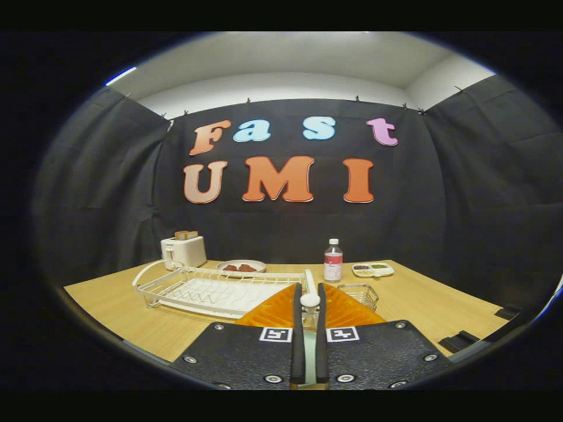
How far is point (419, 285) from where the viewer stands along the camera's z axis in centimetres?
45.6

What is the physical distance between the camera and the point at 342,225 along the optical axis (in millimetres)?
889

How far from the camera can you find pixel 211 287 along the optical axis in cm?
54.1

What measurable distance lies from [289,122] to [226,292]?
0.97m

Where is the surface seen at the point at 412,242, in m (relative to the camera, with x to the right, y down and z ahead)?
(0.679, 0.188, 0.820)

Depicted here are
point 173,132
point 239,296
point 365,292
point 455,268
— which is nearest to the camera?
point 365,292

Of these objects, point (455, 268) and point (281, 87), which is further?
point (281, 87)

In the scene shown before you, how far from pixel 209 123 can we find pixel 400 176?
3.888ft

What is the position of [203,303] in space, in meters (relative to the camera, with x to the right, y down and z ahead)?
(-0.209, 0.266, 0.408)

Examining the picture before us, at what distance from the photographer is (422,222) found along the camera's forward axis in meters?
0.81

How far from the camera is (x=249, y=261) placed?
84.3cm

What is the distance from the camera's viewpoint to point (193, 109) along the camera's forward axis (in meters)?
1.15

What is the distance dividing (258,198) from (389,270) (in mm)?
706

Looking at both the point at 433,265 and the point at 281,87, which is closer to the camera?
the point at 433,265

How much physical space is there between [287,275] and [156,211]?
0.94m

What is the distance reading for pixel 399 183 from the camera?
0.86 m

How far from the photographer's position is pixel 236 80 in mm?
1152

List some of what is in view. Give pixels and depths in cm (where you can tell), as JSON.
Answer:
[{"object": "toaster", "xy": [183, 251], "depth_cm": 65.9}, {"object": "bottle", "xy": [333, 262], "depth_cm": 58.6}, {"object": "orange plate", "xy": [270, 314], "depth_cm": 8.7}, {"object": "spoon", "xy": [310, 300]}, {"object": "wooden tabletop", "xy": [428, 299], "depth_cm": 34.5}, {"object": "white dish rack", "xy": [205, 289], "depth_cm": 51.6}]
